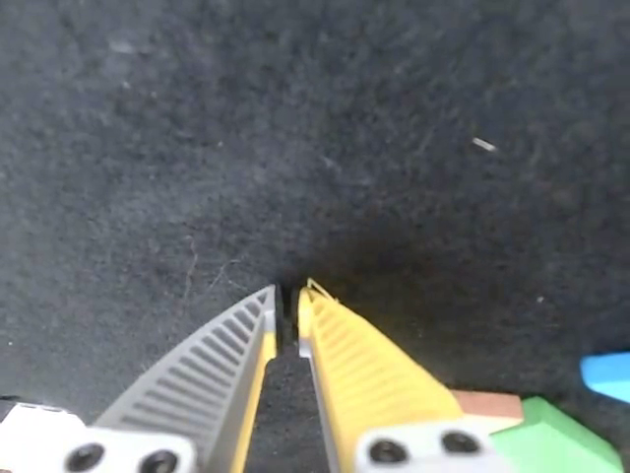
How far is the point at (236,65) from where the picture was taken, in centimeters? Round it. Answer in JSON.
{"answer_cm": 7}
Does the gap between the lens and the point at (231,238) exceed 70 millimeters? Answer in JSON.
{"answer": true}
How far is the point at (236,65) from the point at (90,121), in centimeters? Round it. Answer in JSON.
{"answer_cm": 3}
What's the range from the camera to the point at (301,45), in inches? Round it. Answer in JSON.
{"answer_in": 3}
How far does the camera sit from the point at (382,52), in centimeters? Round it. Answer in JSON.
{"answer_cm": 7}
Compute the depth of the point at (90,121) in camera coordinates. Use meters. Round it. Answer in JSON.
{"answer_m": 0.08}
